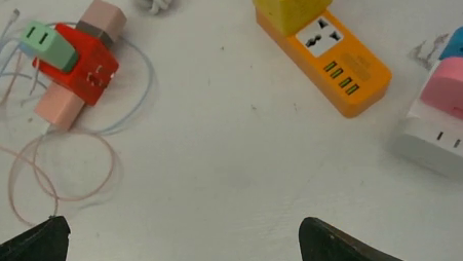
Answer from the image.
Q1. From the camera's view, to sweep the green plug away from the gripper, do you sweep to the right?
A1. no

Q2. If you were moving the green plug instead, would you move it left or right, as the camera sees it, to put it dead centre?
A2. right

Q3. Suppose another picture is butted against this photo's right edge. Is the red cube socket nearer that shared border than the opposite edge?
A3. no

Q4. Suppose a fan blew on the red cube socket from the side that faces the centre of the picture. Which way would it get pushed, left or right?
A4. left

